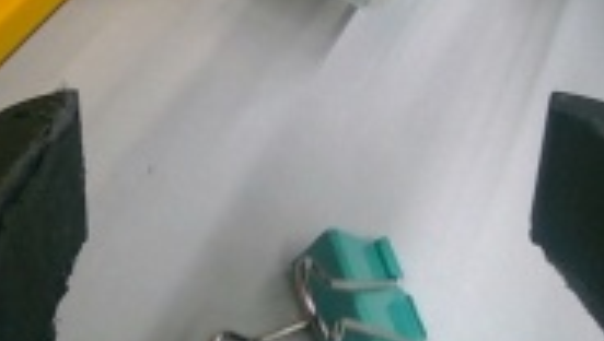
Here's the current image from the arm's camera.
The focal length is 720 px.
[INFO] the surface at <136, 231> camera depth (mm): 189
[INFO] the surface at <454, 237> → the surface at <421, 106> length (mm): 45
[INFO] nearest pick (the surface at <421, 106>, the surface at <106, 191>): surface at <106, 191>
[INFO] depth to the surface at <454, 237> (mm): 209
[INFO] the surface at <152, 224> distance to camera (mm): 191
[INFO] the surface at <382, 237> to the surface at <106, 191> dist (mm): 77
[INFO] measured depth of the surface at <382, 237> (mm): 204
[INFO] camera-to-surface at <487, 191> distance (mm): 219
